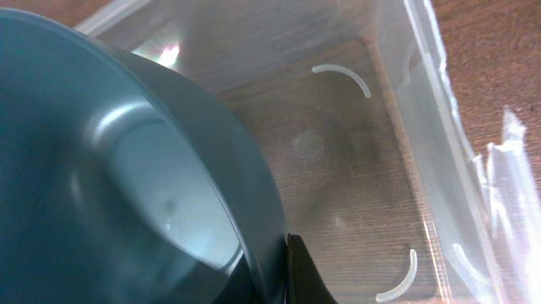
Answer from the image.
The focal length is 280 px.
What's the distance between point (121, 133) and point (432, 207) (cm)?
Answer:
Around 18 cm.
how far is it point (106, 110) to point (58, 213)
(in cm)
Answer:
Best guess: 6 cm.
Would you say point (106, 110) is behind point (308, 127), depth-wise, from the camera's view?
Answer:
nope
